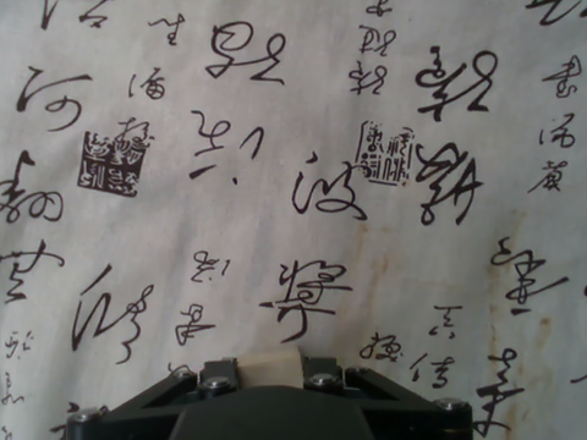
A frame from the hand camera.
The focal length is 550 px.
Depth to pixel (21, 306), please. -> 10.8 inches.
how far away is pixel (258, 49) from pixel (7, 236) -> 6.2 inches.
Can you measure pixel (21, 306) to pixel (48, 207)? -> 2.0 inches.
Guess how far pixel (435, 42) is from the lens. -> 11.1 inches.
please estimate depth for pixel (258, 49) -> 11.1 inches.
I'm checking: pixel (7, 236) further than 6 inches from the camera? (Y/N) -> Y.
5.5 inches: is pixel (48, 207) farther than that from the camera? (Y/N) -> Y.
